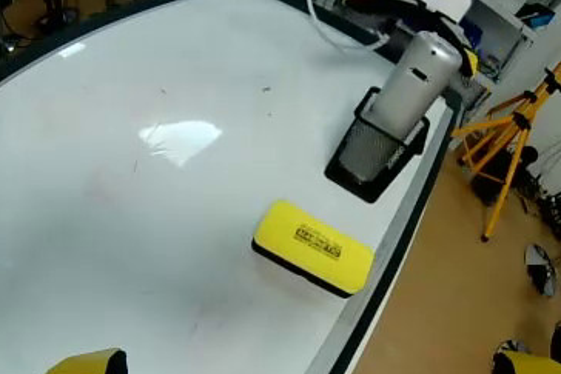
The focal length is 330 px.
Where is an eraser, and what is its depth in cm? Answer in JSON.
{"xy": [310, 247], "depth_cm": 29.4}
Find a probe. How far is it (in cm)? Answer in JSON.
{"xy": [418, 88], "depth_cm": 28.0}
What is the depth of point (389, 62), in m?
0.625
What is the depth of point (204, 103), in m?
0.383
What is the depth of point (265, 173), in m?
0.356
